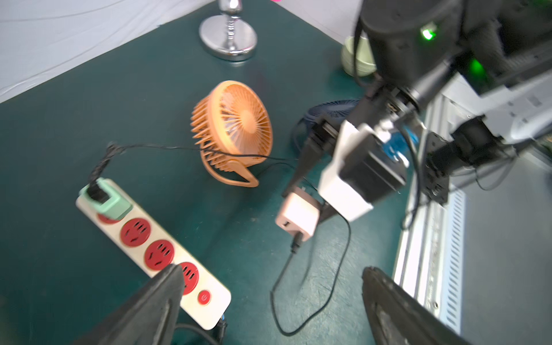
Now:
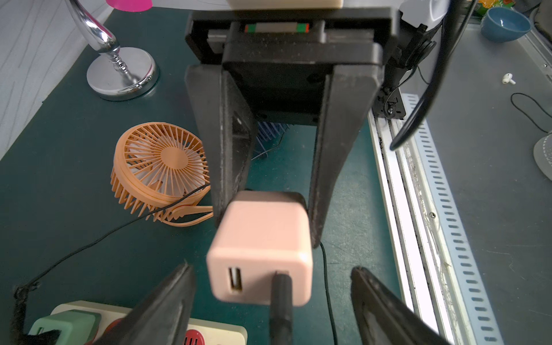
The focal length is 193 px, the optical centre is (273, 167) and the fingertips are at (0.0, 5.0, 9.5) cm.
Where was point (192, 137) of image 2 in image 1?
[264, 115]
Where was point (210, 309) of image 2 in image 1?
[210, 259]
